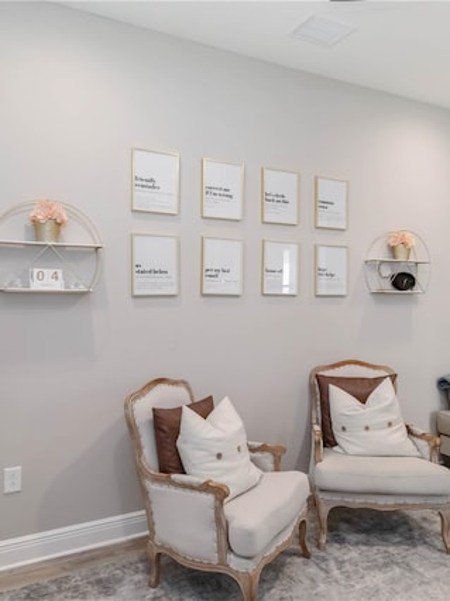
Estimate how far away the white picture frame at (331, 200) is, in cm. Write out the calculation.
Edges: (332, 178), (331, 229)
Actual size: about 35.9 cm
Apparent size = sqrt((332 - 331)^2 + (229 - 178)^2) = 51 px
Focal length: about 470 px
Distance = focal length * actual size / apparent size = 470 * 35.9 / 51 = 330.8 cm
